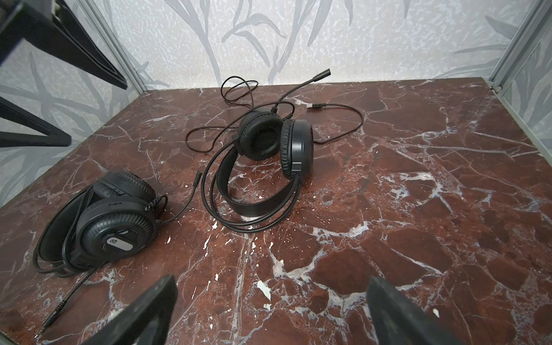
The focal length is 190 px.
### Position of the earcup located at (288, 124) w.r.t. the fingertips, camera axes x right, y down, z forward, in centimeters.
(3.4, -12.9, 23.4)

### What move, in centimeters along the camera axes (x right, y down, z forward), would bring the gripper's fingertips exactly to the headset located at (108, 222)?
(-22.8, 1.4, 18.3)

